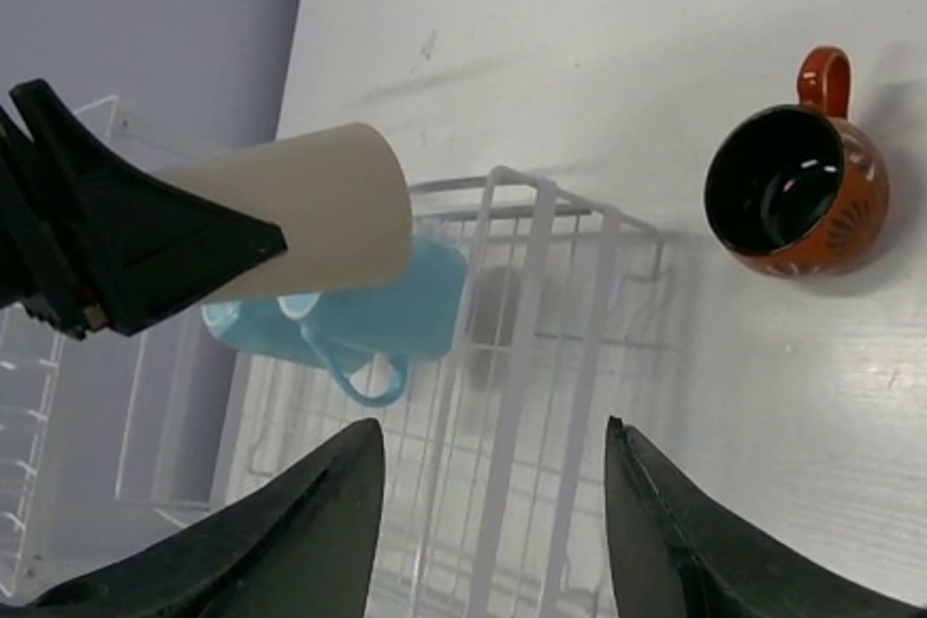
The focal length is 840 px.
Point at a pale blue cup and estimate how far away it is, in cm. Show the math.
Pixel: (401, 320)
Endpoints: (320, 358), (461, 294)
Size in the image = sqrt((461 - 320)**2 + (358 - 294)**2) = 155 px
Real size ~ 9.8 cm
Depth = focal length * real size / size in the image = 840 * 9.8 / 155 = 53.1 cm
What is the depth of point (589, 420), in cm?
52.6
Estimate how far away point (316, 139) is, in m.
0.419
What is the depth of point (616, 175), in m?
0.540
